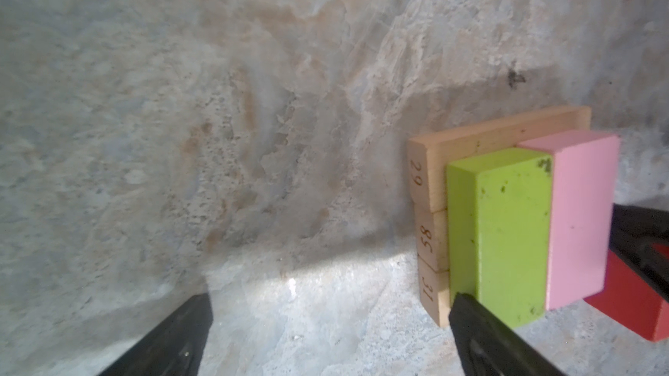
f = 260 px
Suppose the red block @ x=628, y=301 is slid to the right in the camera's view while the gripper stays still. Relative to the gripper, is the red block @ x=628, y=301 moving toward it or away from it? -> away from it
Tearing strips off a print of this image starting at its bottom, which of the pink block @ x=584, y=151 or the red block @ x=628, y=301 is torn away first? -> the red block
